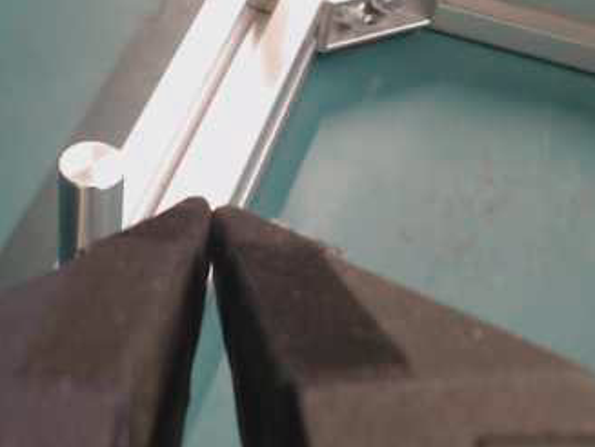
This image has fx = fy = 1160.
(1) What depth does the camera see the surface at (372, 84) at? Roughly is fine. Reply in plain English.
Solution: Somewhere near 35 centimeters.
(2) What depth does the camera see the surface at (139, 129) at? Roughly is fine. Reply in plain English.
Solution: Somewhere near 29 centimeters.
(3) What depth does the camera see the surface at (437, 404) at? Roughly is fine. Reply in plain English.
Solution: Somewhere near 8 centimeters.
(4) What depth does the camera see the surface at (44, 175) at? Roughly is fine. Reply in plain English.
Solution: Somewhere near 31 centimeters.
